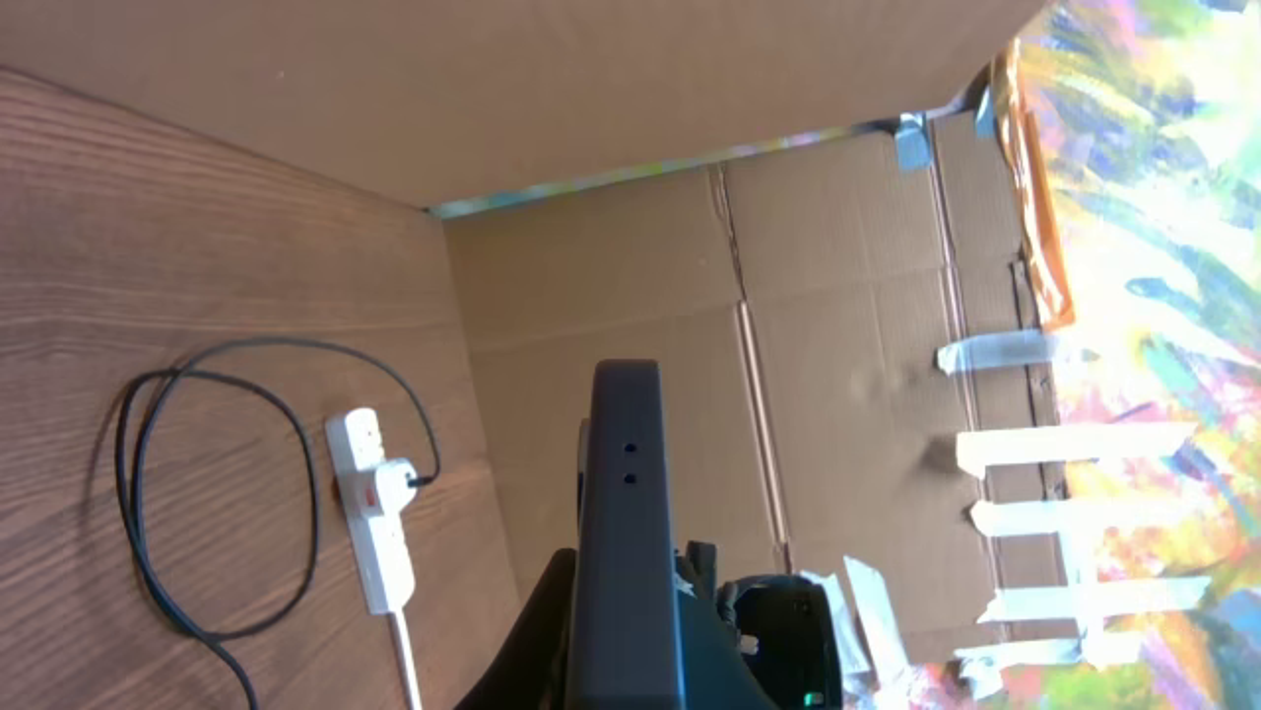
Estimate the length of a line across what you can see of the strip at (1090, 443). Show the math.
Actual span ≈ 33.0 cm
Opposite edges: (956, 456), (1189, 435)
Span in pixels = √((1189 - 956)² + (456 - 435)²) = 234 px
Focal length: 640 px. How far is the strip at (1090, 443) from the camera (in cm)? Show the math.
Depth = focal length × actual span / span in pixels = 640 × 33.0 / 234 = 90.3 cm
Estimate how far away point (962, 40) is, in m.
0.643
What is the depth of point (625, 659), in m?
0.067
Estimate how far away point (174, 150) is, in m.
0.502
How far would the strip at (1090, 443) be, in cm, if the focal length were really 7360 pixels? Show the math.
Depth = focal length × actual span / span in pixels = 7360 × 33.0 / 234 = 1037.9 cm
